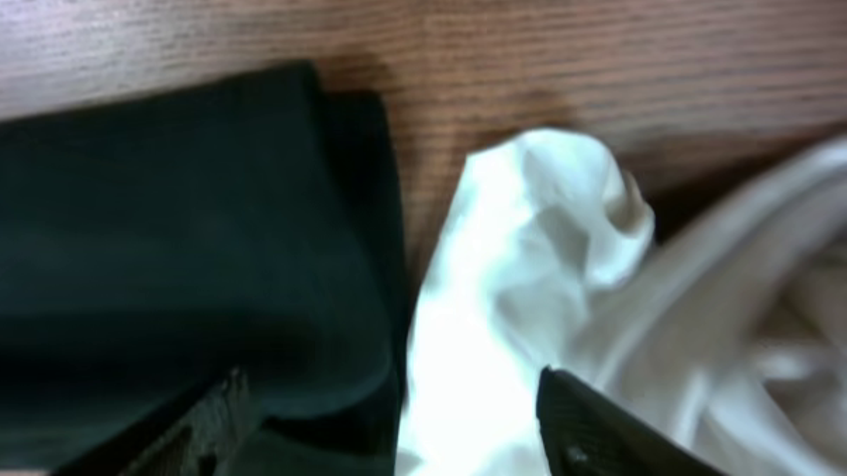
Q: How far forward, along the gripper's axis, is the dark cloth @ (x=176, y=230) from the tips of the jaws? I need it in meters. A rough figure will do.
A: Approximately 0.04 m.
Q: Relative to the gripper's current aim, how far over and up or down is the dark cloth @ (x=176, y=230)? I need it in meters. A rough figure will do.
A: Left: 0.06 m, then up: 0.02 m.
